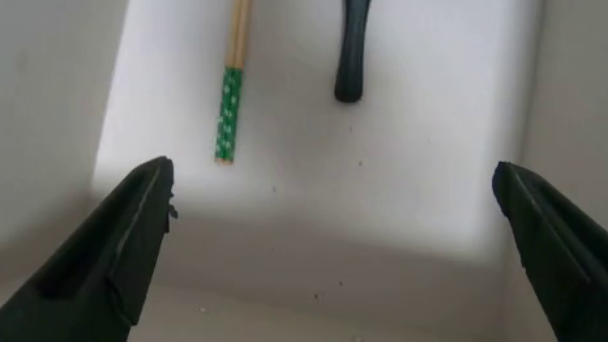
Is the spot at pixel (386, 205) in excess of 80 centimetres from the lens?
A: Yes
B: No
B
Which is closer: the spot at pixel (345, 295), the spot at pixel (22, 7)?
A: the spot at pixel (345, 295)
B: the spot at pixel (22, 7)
B
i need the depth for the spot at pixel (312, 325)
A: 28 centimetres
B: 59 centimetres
A
